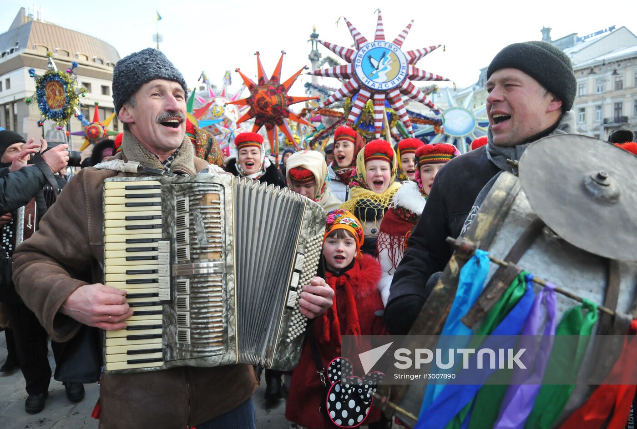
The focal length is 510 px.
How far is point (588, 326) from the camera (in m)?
1.056
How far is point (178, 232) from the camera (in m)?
1.383
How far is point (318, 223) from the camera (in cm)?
155.8
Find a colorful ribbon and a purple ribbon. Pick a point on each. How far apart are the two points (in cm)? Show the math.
Colorful ribbon: at (459, 310), depth ~ 112.1 cm
Purple ribbon: at (531, 360), depth ~ 109.4 cm
Offset across the image ~ 17.7 cm
Depth offset = 112.1 - 109.4 = 2.7 cm
Total distance = sqrt(offset across the image**2 + depth offset**2) = sqrt(17.7**2 + 2.7**2) = 17.9 cm
